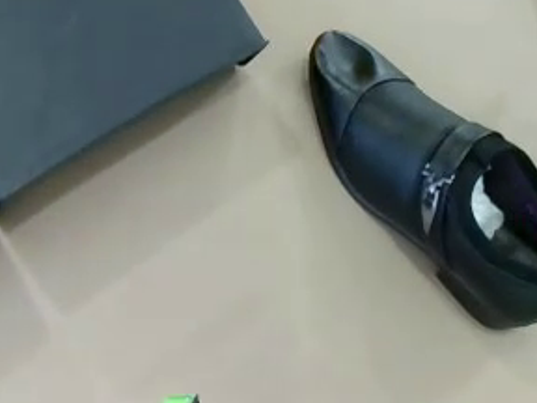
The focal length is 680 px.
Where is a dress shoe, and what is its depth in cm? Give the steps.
Position in the image: (426, 170)
Opposite edges: (388, 223), (484, 127)
Size in pixels = √((484 − 388)² + (223 − 127)²) = 136 px
Real size ≈ 9.8 cm
Distance = focal length × real size / size in pixels = 680 × 9.8 / 136 = 49.0 cm
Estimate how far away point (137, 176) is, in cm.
46.0
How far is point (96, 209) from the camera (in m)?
0.441
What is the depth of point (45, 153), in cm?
37.9
